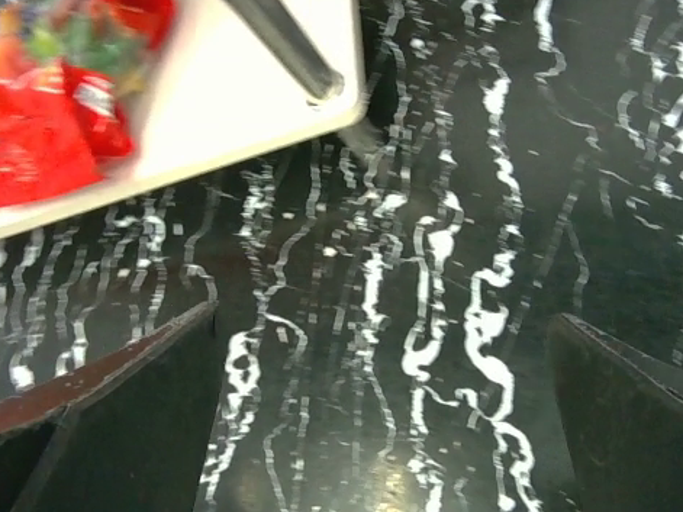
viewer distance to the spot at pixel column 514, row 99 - 373 millimetres.
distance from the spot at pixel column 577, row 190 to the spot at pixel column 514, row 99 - 82 millimetres.
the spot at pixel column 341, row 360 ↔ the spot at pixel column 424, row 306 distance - 63 millimetres.
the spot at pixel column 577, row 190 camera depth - 332 millimetres.
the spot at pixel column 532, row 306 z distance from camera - 322 millimetres.
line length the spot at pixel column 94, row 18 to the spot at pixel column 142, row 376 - 365 millimetres.
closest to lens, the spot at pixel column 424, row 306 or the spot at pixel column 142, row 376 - The spot at pixel column 142, row 376.
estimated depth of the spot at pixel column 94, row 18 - 393 millimetres.
